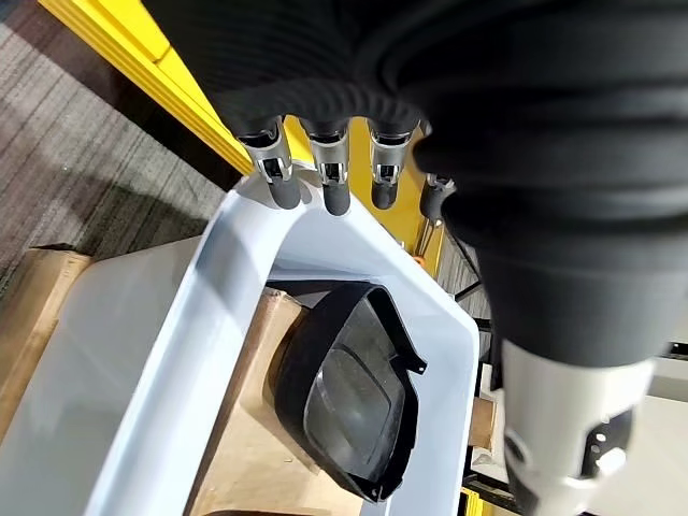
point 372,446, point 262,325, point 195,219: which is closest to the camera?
point 262,325

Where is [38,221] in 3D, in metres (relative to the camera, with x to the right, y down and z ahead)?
(-0.401, -0.071, 0.429)

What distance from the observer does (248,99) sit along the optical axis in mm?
84

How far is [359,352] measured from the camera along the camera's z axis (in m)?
0.285

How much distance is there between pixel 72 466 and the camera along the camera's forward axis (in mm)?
213

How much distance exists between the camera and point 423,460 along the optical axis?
409 millimetres

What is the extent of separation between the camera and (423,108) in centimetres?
6.0

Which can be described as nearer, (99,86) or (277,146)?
(277,146)

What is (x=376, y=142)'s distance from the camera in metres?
0.133

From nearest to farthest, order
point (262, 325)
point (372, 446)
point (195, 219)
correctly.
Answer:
1. point (262, 325)
2. point (372, 446)
3. point (195, 219)

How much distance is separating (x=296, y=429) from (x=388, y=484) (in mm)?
190

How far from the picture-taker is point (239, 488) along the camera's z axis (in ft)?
0.663

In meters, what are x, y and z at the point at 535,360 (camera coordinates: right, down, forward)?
(0.034, 0.015, 0.062)

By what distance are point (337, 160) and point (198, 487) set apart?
0.602 feet

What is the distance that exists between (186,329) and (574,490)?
0.407 feet

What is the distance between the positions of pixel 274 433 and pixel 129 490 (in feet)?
0.379

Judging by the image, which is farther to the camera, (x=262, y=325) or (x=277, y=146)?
(x=262, y=325)

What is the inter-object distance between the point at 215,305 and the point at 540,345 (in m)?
0.109

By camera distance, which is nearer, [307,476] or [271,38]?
[271,38]

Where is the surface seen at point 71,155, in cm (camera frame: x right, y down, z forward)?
(-37.6, -16.4, 45.1)

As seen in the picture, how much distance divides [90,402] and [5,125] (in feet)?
1.306

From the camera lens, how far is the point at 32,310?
352 millimetres

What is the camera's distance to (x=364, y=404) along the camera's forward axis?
0.989 ft
